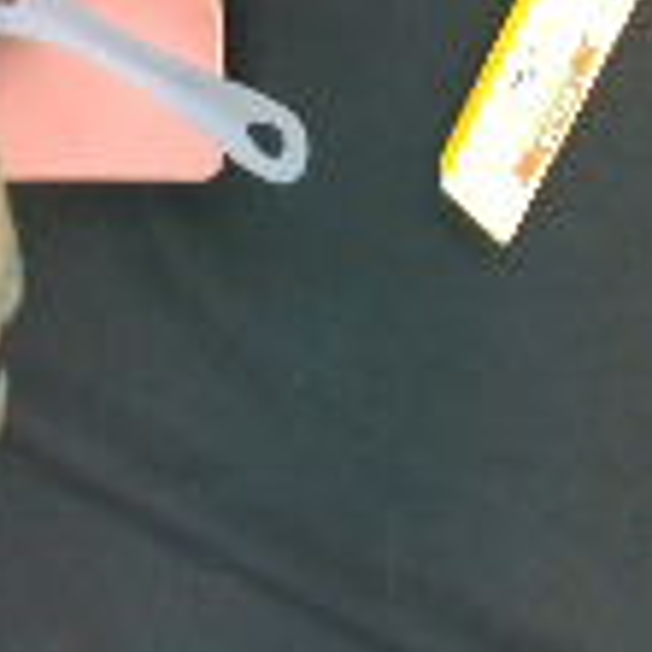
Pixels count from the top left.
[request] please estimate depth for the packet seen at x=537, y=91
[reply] 27.0 cm
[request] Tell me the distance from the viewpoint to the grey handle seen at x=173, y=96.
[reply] 20.7 cm
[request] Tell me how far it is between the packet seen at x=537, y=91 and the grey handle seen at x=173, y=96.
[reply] 14.0 cm
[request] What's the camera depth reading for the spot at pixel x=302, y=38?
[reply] 27.8 cm
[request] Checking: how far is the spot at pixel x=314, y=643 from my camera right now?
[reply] 36.5 cm
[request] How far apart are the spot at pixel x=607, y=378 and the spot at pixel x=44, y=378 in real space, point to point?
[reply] 25.0 cm
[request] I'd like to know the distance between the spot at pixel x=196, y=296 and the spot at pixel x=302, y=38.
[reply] 9.2 cm
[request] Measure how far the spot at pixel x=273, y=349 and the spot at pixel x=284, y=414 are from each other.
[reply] 2.4 cm
